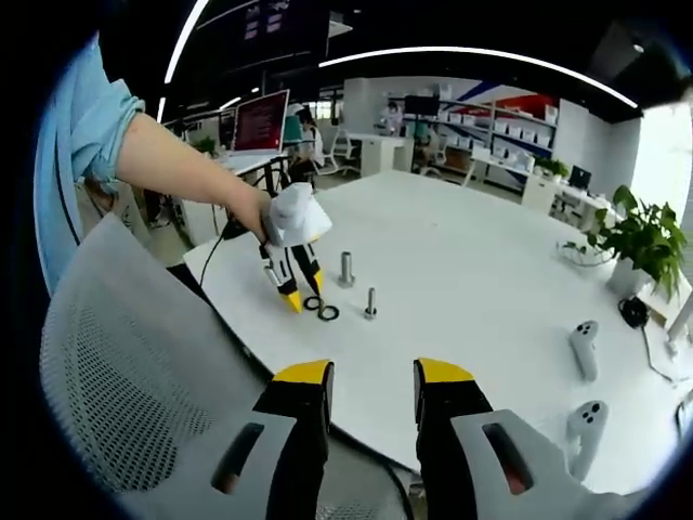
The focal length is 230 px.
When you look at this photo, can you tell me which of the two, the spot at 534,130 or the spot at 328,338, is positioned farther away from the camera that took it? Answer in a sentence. I'd go with the spot at 534,130.
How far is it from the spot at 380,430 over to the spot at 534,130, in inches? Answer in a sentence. They're about 218.9 in apart.
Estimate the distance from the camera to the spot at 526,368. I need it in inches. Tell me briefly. Around 10.4 in.
